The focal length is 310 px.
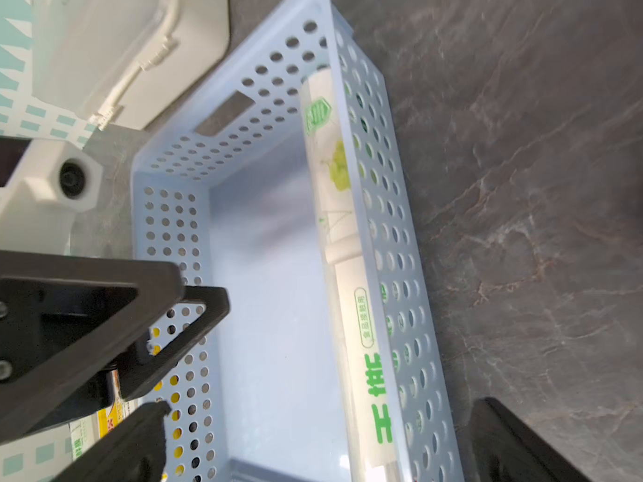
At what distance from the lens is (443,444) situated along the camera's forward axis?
0.16m

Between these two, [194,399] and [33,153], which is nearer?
[33,153]

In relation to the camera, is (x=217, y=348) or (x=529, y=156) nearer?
(x=529, y=156)

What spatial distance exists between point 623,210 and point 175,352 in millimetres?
232

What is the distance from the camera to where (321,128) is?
204 mm

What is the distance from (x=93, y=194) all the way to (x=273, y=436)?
233 mm

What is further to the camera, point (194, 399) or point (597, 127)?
point (194, 399)

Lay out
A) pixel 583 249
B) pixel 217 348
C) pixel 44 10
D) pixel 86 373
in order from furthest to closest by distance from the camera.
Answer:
1. pixel 44 10
2. pixel 217 348
3. pixel 583 249
4. pixel 86 373

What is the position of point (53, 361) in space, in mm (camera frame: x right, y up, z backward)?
(-96, -40, -110)

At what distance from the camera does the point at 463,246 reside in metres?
0.19

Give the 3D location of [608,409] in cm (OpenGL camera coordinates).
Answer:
(13.4, -7.4, -14.7)

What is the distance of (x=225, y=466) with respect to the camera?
1.008ft

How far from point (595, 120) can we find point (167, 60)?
397 mm

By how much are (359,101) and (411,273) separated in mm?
95

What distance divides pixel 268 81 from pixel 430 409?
21.9 centimetres

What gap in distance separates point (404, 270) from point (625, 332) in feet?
0.33

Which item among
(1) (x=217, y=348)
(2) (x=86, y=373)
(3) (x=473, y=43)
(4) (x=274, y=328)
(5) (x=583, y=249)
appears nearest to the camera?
(2) (x=86, y=373)

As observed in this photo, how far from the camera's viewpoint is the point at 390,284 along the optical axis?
15.2 centimetres

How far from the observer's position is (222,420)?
1.039ft

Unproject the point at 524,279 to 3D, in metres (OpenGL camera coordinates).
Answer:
(0.110, -0.020, -0.171)

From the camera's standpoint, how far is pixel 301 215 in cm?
27.5

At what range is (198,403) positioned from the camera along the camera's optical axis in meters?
0.30

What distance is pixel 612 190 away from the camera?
152mm
